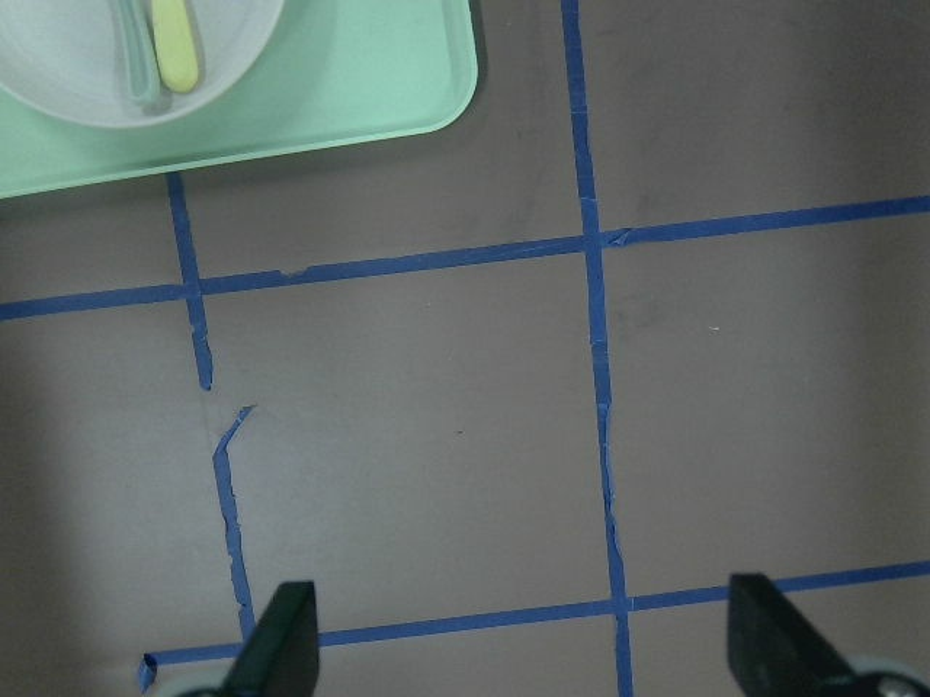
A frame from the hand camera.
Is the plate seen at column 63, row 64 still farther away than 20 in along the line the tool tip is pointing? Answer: no
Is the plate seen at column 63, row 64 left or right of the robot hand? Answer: left
